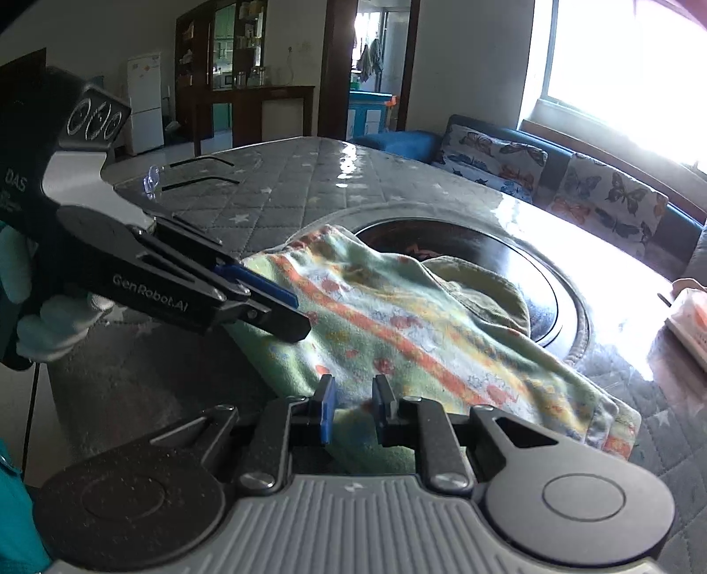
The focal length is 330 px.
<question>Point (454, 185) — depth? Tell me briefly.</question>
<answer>Along the camera's viewing axis, point (454, 185) is 55.3 centimeters out.</answer>
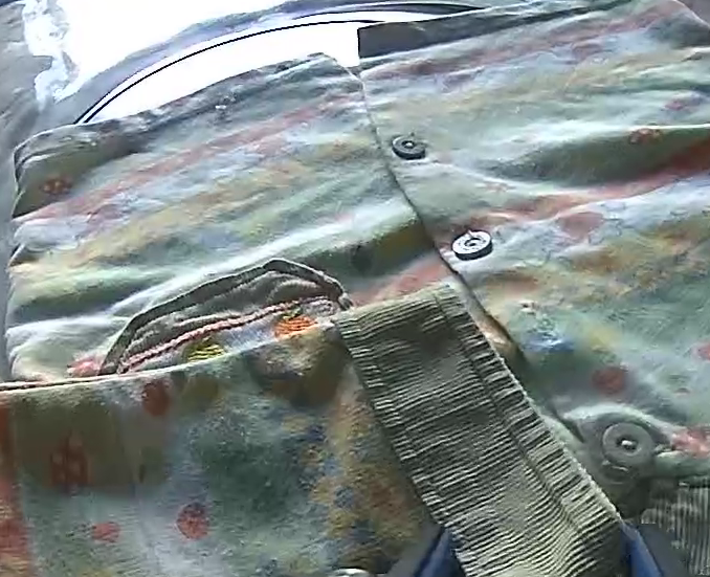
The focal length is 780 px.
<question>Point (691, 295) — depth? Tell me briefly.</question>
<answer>Along the camera's viewing axis, point (691, 295) is 21.9 centimeters out.</answer>
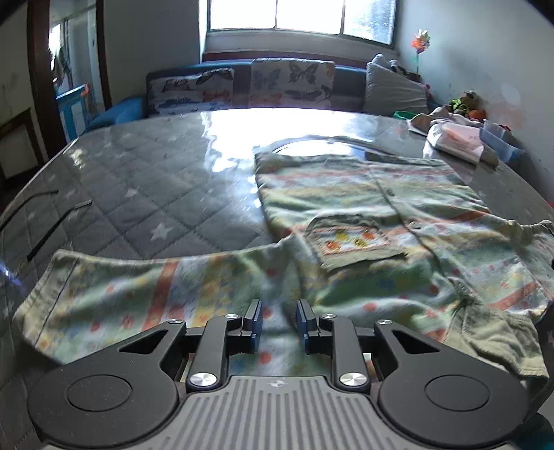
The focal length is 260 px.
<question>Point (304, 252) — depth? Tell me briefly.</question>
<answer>Along the camera's viewing axis, point (304, 252) is 20.0 centimeters out.</answer>
